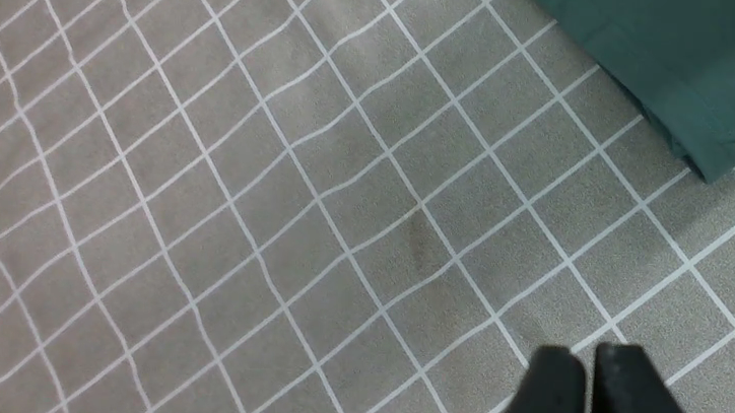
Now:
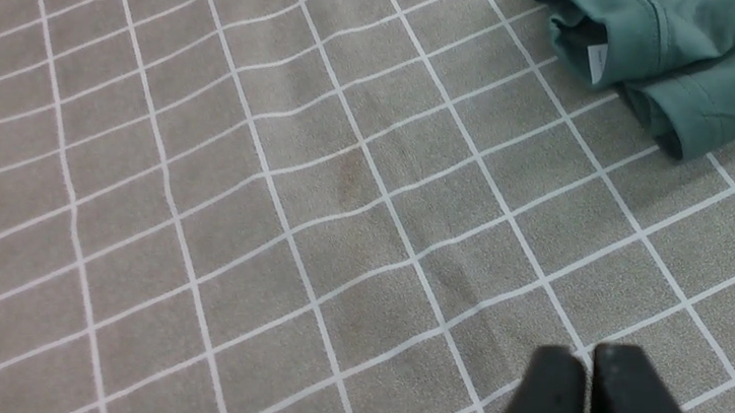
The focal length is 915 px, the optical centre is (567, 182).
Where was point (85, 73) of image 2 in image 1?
[157, 165]
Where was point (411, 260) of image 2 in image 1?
[493, 318]
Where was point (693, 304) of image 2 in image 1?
out of view
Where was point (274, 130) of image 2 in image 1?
[340, 203]
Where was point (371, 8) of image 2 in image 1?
[392, 52]
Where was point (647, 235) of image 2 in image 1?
[694, 265]
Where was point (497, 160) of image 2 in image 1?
[546, 206]
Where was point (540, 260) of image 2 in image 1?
[604, 303]
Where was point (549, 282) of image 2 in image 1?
[616, 324]
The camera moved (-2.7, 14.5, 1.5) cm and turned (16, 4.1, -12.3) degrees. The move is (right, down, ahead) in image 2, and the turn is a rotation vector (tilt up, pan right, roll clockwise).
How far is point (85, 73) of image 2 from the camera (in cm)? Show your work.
Match in image 1: (157, 165)
Lens distortion: small
Corrected for the turn = (157, 165) rotated by (-16, -4.1, 12.3) degrees = (52, 327)
Disparity in y = 327 - 73 = 254 px
Pixels from centre = 327 - 182 = 145 px
Depth = (focal length * move down - pixels from centre * move ahead) / disparity = (915 * 14.5 - 145 * 1.5) / 254 = (13267.5 - 217.5) / 254 = 13050 / 254 = 51.4 cm
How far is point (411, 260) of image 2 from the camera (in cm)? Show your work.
Match in image 1: (493, 318)
Lens distortion: small
Corrected for the turn = (493, 318) rotated by (-16, -4.1, 12.3) degrees = (358, 570)
Disparity in y = 570 - 260 = 310 px
Pixels from centre = 570 - 182 = 388 px
Depth = (focal length * move down - pixels from centre * move ahead) / disparity = (915 * 14.5 - 388 * 1.5) / 310 = (13267.5 - 582) / 310 = 12685.5 / 310 = 40.9 cm
